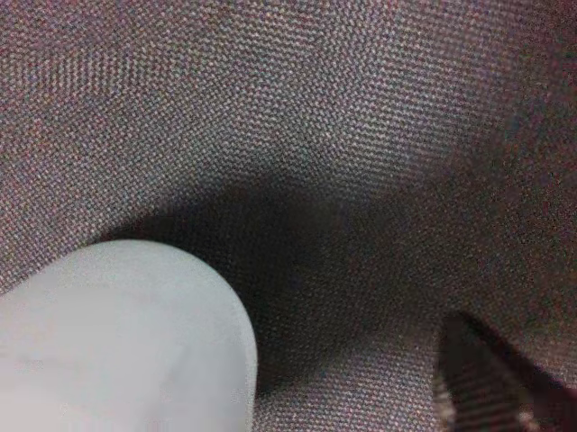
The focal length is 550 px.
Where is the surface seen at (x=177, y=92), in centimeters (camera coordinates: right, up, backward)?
(-3.1, 3.4, -15.4)

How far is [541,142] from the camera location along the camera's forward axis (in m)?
0.157

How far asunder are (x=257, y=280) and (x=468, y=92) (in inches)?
3.22

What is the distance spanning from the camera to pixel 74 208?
162mm

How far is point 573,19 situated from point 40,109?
0.148 m

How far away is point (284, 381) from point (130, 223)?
2.74 inches

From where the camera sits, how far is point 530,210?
6.35 inches

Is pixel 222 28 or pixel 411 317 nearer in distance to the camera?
pixel 222 28

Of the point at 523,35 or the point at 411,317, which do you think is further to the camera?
the point at 411,317

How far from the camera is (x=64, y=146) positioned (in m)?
0.158

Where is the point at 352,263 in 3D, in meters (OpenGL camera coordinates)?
(0.019, -0.015, -0.166)

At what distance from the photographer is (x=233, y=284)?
0.168m

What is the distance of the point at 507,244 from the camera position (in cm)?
16.4

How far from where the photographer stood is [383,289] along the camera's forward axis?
0.553 ft

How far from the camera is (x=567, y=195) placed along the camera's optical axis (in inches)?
6.30

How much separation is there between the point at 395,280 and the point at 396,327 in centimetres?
1.6

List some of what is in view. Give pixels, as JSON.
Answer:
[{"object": "cup", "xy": [117, 342]}]
